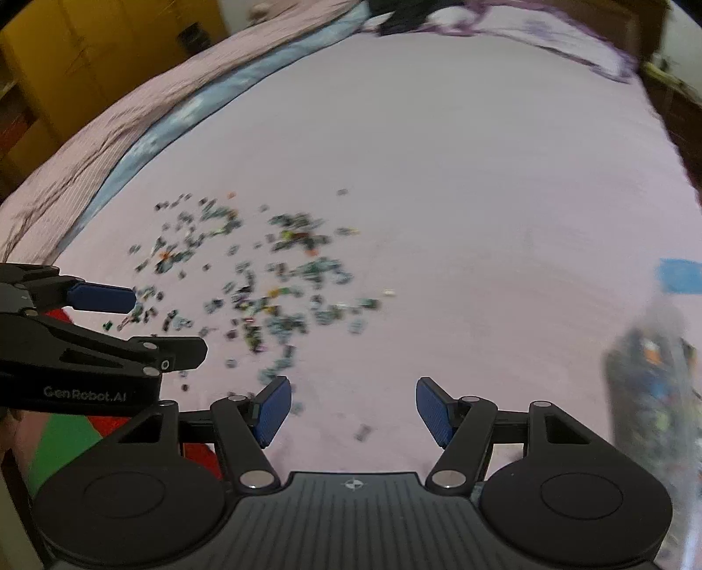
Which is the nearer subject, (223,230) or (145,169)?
(223,230)

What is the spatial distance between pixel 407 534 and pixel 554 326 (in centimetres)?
33.2

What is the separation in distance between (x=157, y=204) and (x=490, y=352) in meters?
0.600

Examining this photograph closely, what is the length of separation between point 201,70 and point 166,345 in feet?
3.148

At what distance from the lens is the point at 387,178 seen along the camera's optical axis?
0.447 metres

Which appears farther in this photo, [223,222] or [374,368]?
[223,222]

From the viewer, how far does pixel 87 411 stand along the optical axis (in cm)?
8.5

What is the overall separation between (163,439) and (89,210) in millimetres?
817

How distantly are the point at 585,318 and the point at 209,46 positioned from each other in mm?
2757

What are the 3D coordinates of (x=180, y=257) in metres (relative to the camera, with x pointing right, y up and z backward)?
(-0.252, 0.071, -0.426)

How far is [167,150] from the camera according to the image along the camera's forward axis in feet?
2.168

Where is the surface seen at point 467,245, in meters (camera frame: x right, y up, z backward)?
(0.134, 0.072, -0.367)

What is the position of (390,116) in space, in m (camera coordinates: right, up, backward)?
(0.069, 0.366, -0.554)

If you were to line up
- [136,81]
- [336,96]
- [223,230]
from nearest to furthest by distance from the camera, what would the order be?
[223,230] < [336,96] < [136,81]

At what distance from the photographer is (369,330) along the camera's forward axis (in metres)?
0.330

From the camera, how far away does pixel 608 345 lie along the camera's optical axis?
0.281 metres

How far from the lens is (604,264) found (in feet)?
1.084

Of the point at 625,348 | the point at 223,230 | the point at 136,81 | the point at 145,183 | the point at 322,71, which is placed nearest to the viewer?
the point at 625,348

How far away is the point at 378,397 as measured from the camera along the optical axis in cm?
29.4

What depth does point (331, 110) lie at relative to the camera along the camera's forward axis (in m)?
0.599

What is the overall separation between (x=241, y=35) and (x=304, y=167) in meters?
0.975

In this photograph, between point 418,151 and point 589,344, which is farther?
point 418,151

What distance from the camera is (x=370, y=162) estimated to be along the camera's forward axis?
1.549 ft
